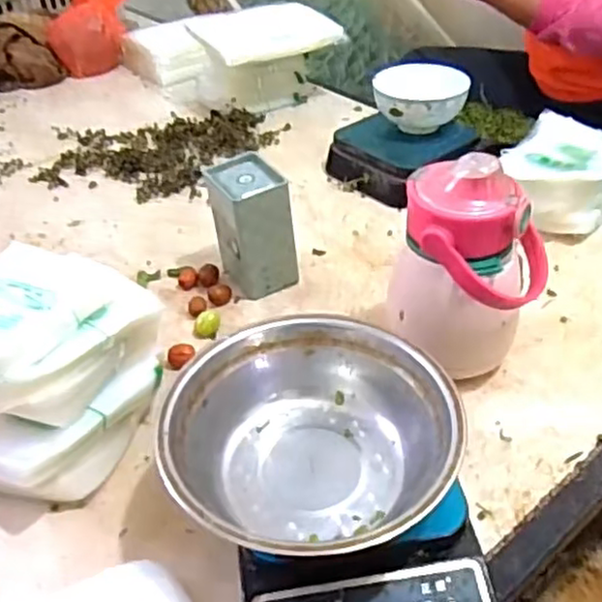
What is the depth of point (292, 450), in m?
0.43
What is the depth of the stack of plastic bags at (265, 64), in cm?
108.5
